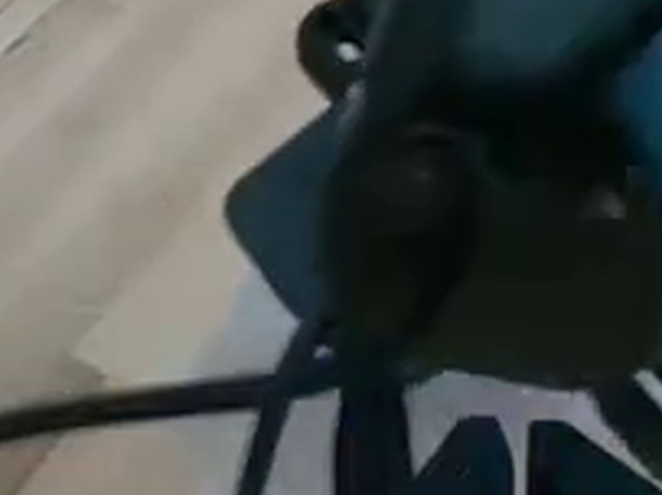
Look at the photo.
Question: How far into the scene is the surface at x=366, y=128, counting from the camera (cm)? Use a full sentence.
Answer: The estimated depth of the surface at x=366, y=128 from the camera is 17.1 cm.

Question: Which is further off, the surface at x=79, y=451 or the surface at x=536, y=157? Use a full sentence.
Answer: Between the surface at x=536, y=157 and the surface at x=79, y=451, the one that lies farther from the camera is the surface at x=79, y=451.

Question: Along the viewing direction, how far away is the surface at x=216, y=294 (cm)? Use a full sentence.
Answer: The surface at x=216, y=294 lies at roughly 42.8 cm from the camera.

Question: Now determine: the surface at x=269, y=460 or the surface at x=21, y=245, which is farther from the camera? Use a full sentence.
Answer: Of the surface at x=269, y=460 and the surface at x=21, y=245, the more distant from the viewpoint is the surface at x=21, y=245.

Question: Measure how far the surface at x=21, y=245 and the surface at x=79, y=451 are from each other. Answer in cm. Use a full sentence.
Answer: Measured point to point, the surface at x=21, y=245 and the surface at x=79, y=451 are 10.0 cm apart.

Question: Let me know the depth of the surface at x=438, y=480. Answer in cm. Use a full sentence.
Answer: The estimated depth of the surface at x=438, y=480 from the camera is 8.7 cm.

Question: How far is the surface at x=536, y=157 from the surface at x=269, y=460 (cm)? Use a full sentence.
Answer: The straight-line distance between the surface at x=536, y=157 and the surface at x=269, y=460 is 24.6 cm.

